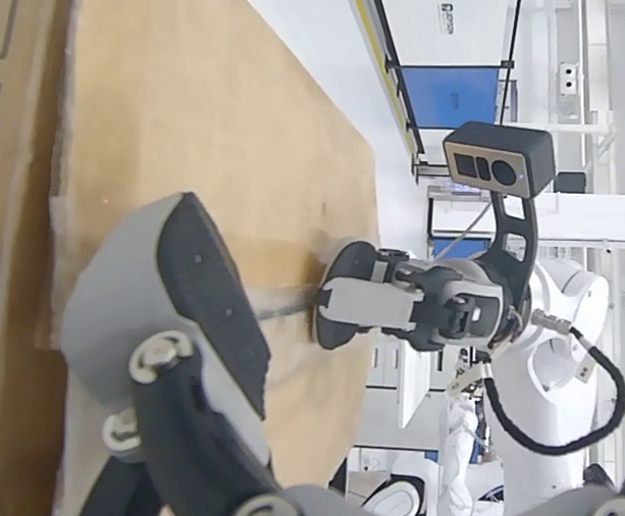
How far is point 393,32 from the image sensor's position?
11.583ft

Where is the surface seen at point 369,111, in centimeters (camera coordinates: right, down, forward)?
(41.4, -110.7, 364.3)

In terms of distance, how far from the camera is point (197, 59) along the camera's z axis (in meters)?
0.154

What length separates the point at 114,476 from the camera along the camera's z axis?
0.090m

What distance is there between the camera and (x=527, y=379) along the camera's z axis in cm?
33.9

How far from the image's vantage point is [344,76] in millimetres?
3010

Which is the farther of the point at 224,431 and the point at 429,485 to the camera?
the point at 429,485

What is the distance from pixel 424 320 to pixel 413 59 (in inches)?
157.44

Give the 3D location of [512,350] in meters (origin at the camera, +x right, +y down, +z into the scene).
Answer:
(0.144, 0.070, 0.342)

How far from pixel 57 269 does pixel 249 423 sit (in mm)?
59

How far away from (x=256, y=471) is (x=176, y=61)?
0.116 metres

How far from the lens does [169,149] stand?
140 mm

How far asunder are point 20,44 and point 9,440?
0.281 feet

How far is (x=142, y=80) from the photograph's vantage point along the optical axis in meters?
0.135

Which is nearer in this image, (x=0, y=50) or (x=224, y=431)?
(x=224, y=431)

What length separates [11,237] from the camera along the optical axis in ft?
0.395

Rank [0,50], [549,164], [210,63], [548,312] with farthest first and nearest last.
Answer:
[548,312]
[549,164]
[210,63]
[0,50]

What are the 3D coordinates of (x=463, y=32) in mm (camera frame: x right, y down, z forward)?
(1081, -1686, 3362)

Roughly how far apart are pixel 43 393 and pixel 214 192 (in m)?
0.067

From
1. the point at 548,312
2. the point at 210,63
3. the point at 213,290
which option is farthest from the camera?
the point at 548,312

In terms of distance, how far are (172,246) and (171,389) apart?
0.027 metres

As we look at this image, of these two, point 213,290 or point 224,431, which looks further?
point 213,290

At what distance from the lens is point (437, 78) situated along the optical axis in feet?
13.163
